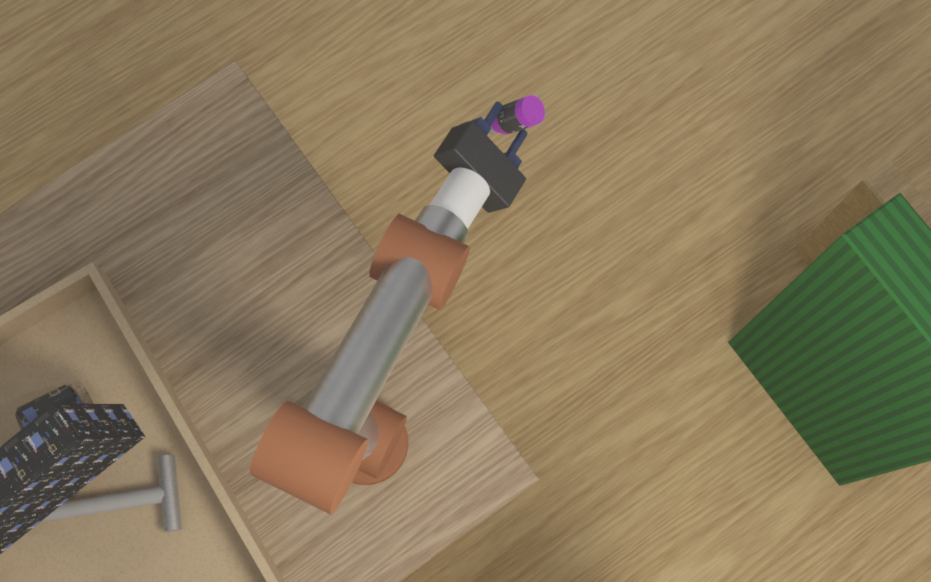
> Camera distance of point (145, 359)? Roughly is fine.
about 6 feet
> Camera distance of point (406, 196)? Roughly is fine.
about 9 feet
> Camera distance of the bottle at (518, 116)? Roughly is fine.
about 6 feet
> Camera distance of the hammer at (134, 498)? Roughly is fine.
about 6 feet
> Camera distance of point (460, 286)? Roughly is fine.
about 9 feet
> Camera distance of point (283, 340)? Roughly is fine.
about 6 feet
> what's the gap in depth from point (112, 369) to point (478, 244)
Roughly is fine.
about 2 feet
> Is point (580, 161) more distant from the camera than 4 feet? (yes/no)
yes
